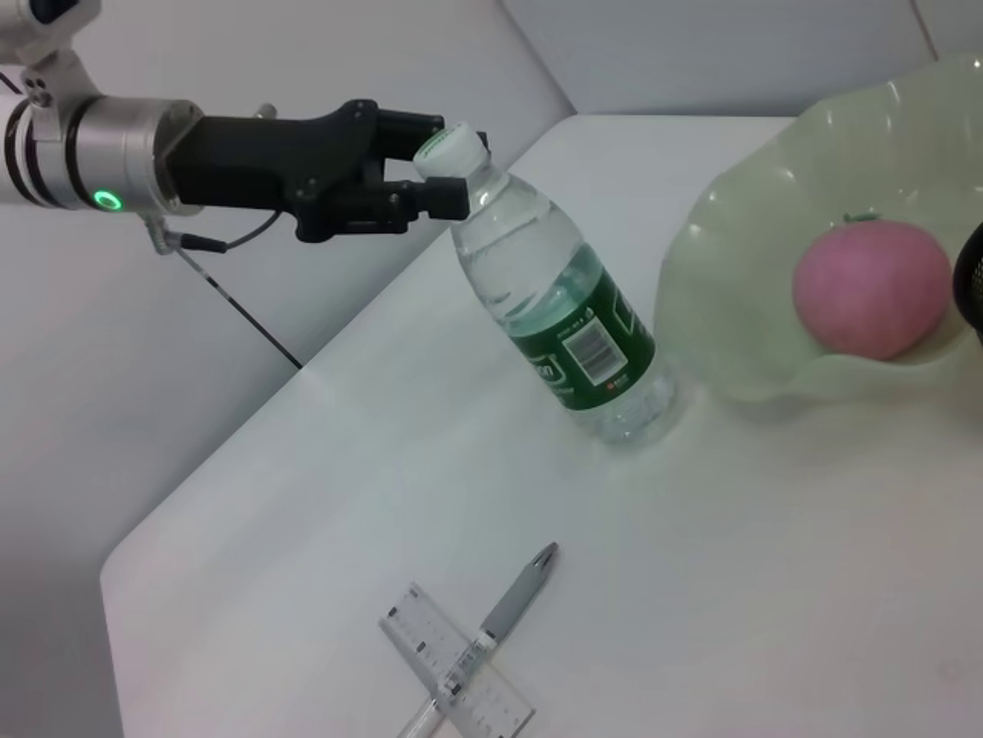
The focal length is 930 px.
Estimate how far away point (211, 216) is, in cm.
79.9
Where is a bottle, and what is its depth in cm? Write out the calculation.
Position in the image: (544, 285)
Endpoints: (434, 136), (647, 426)
Apparent size = sqrt((647 - 434)^2 + (426 - 136)^2) = 360 px
Real size ≈ 17.4 cm
Distance = focal length * real size / apparent size = 930 * 17.4 / 360 = 44.9 cm
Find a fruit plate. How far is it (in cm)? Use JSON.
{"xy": [893, 149], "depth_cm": 48.5}
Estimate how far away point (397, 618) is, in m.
0.503
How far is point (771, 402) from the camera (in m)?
0.452
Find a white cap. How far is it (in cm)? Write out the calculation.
Position in the image: (455, 152)
Endpoints: (423, 177), (478, 135)
Apparent size = sqrt((478 - 423)^2 + (177 - 135)^2) = 69 px
Real size ≈ 3.0 cm
Distance = focal length * real size / apparent size = 930 * 3.0 / 69 = 40.4 cm
